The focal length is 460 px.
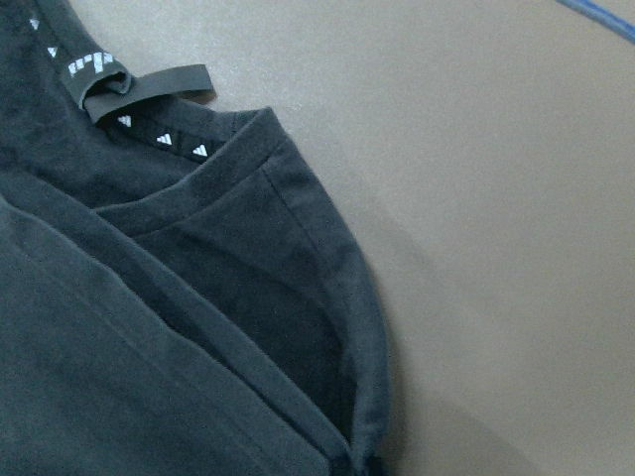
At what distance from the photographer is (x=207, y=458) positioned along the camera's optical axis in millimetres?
170

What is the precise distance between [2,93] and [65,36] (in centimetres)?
4.0

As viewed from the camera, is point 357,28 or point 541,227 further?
point 357,28

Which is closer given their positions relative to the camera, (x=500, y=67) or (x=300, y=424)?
(x=300, y=424)

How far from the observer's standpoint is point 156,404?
17.6 cm

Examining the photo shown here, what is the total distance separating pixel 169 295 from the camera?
18.7 cm

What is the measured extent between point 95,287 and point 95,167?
52 mm

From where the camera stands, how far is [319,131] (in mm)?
195

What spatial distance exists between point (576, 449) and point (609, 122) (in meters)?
0.123

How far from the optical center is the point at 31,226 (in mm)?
194

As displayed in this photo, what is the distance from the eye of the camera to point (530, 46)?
18.9 centimetres

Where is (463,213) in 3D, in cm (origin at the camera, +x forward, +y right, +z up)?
(18.0, 5.7, 0.9)

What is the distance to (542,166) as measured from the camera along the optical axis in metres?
0.179

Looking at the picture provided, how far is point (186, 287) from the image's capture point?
186 mm

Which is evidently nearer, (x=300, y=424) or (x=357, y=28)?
(x=300, y=424)

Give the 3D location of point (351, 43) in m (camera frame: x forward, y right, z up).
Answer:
(0.200, 0.014, 0.084)

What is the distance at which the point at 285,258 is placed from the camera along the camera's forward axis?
0.612 ft

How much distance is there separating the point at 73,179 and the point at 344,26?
0.136 metres

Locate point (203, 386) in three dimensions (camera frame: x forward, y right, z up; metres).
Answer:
(0.175, -0.044, -0.057)

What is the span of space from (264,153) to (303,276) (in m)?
0.054

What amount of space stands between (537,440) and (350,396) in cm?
6.7
